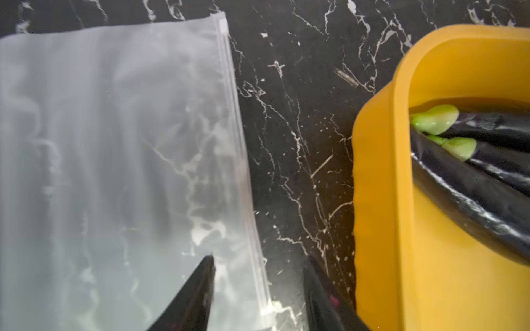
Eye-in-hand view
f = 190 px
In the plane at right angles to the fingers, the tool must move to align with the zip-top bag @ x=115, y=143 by 116 millimeters to the left and 33 millimeters up.
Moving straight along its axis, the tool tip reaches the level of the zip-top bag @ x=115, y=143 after 77 millimeters.
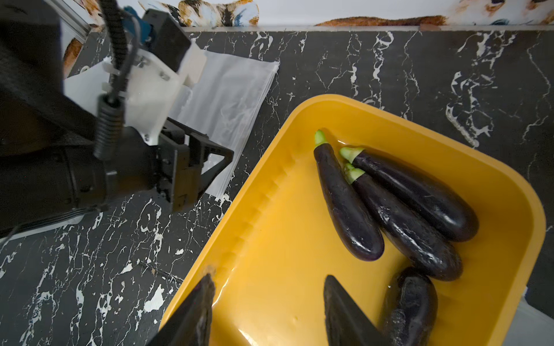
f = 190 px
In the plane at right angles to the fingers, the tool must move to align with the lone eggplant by 140 millimeters to the right and 106 millimeters down.
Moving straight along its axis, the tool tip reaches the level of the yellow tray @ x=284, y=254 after 129 millimeters.
